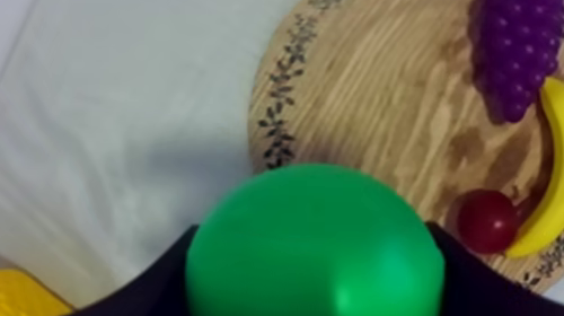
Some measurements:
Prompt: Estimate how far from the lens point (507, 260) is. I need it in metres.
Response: 0.334 m

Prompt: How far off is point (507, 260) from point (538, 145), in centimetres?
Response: 10.3 cm

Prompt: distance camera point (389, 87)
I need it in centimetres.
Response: 34.3 cm

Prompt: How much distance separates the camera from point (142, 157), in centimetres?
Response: 39.0 cm

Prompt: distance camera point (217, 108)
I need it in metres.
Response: 0.374 m

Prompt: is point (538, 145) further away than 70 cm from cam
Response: no

